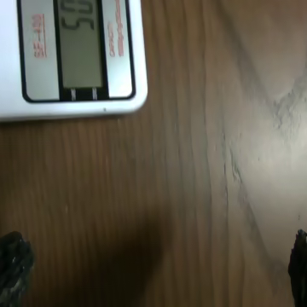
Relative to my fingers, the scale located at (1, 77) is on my left.
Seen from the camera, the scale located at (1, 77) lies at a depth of 134 mm.
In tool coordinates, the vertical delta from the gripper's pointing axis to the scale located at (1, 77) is 47 mm up.
